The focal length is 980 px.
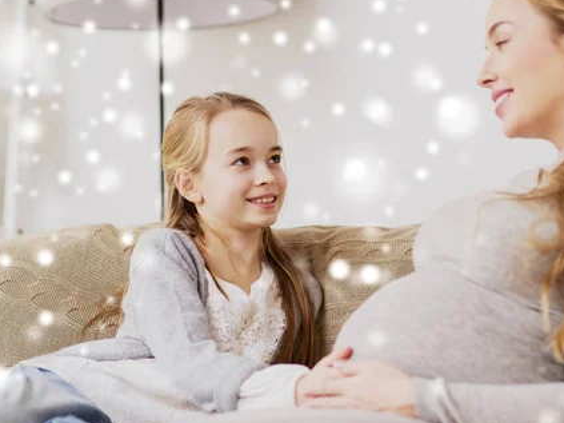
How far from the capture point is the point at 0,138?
284 centimetres

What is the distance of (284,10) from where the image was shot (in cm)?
245

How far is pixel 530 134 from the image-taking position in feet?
3.93

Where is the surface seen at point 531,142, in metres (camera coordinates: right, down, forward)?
(0.51, -0.14, 2.02)

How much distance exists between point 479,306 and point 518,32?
36 cm

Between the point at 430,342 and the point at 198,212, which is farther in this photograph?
the point at 198,212

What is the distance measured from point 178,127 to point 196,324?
0.41 m

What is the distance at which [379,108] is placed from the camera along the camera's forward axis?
2.28 meters

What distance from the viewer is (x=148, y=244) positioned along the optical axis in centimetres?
147

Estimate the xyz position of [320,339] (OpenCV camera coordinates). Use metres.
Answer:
(0.06, 0.21, 1.57)

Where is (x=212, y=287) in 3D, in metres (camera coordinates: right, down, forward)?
(-0.10, 0.11, 1.48)

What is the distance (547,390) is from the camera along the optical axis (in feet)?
3.09

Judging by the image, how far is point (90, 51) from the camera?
9.28 ft

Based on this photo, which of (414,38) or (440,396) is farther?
(414,38)

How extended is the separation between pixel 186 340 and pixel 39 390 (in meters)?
0.21

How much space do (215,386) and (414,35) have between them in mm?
1226

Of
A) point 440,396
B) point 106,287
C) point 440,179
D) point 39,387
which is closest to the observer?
point 440,396

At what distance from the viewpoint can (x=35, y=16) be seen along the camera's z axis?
276cm

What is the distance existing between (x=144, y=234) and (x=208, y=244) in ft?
0.36

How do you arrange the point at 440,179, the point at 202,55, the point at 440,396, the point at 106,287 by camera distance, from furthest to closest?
1. the point at 202,55
2. the point at 440,179
3. the point at 106,287
4. the point at 440,396

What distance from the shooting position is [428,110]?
2.19 metres

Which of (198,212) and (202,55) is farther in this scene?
(202,55)

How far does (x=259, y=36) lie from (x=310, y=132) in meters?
0.30
